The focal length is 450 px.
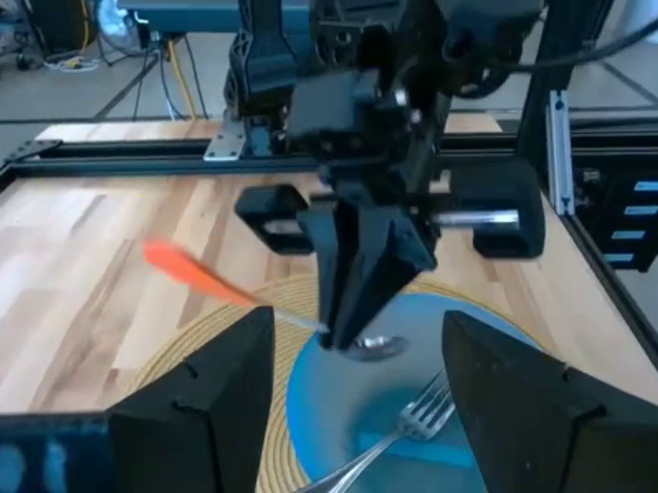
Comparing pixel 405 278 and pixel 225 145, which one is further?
pixel 225 145

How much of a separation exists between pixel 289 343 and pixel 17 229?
15.22 inches

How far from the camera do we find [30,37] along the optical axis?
11.558ft

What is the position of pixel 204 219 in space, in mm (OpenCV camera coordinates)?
(-150, -32, 533)

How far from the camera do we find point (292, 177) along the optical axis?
23.66 inches

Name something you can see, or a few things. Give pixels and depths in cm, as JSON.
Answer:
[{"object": "fork", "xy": [417, 412], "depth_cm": 32.5}, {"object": "spoon", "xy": [377, 347], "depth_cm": 29.4}]

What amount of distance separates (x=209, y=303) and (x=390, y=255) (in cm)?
23.7

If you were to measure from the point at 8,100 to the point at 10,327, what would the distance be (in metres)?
3.495

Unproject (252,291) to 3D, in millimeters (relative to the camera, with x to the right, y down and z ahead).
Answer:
(-75, 44, 435)

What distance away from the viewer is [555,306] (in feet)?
1.344

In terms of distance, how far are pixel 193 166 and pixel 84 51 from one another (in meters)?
3.893

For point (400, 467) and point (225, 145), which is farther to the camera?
point (225, 145)

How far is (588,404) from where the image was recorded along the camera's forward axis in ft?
0.206

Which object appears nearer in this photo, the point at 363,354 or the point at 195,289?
the point at 363,354

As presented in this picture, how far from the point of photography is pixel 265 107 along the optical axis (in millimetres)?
570

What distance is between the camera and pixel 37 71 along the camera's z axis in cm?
352.5

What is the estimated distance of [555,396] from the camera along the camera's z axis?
0.065 m

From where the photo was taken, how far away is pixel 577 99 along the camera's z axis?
8.823ft
